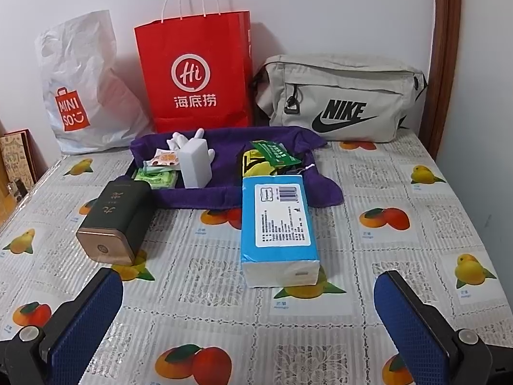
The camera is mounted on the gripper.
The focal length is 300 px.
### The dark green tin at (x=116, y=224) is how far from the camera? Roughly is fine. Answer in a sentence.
The camera sees the dark green tin at (x=116, y=224) at a depth of 37 centimeters.

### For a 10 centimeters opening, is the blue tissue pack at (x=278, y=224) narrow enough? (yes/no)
Yes

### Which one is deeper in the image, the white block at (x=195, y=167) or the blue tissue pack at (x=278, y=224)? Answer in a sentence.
Between the white block at (x=195, y=167) and the blue tissue pack at (x=278, y=224), the one that lies farther from the camera is the white block.

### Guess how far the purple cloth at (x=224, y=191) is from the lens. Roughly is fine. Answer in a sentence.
The purple cloth at (x=224, y=191) is at a depth of 46 centimeters.

